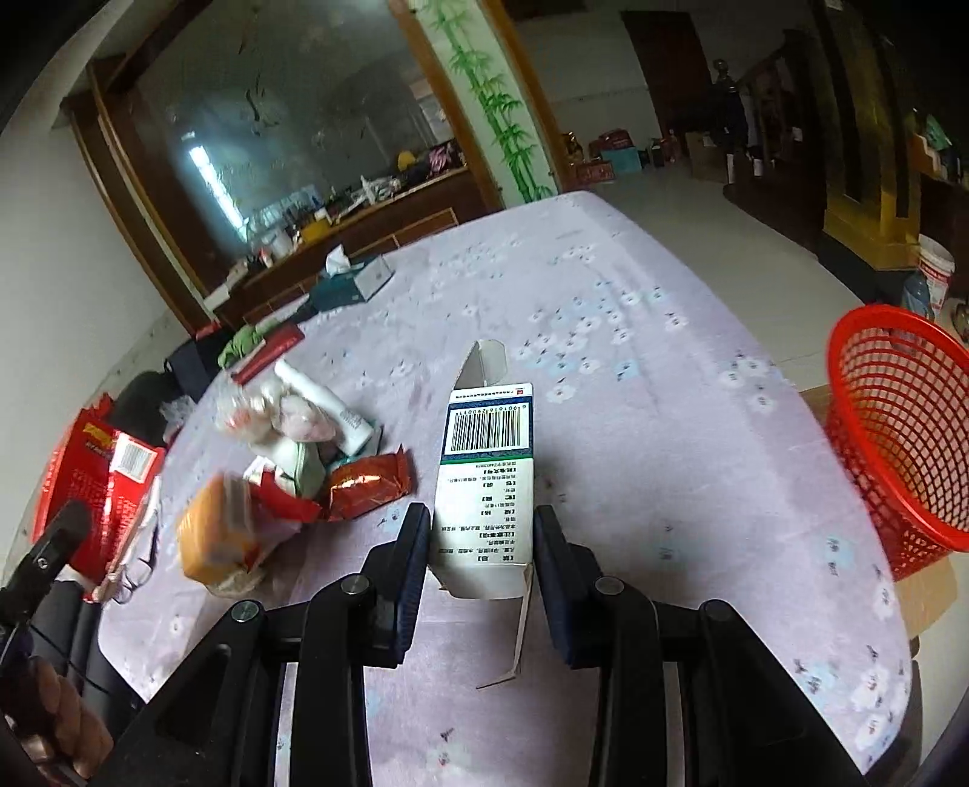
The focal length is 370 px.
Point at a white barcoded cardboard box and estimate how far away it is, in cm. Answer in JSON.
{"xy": [488, 485], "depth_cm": 12.0}
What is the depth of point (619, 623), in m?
0.063
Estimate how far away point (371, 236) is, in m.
1.073
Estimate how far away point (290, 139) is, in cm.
233.0
